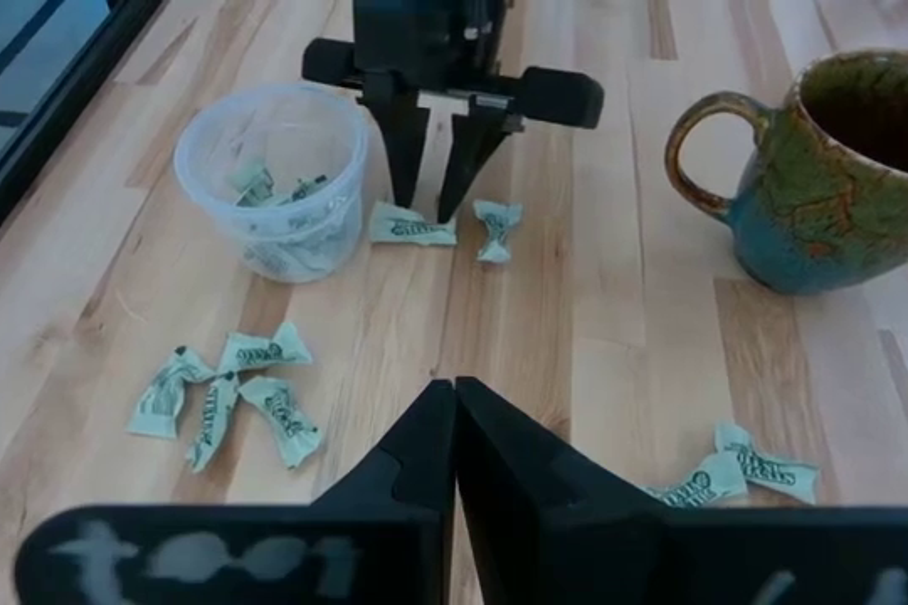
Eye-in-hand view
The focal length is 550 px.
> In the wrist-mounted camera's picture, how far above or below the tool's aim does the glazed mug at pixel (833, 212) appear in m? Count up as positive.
+0.010
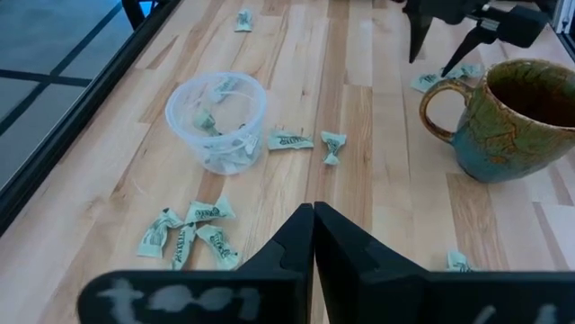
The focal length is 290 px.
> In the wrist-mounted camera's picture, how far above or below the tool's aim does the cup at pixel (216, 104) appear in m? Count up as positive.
+0.002
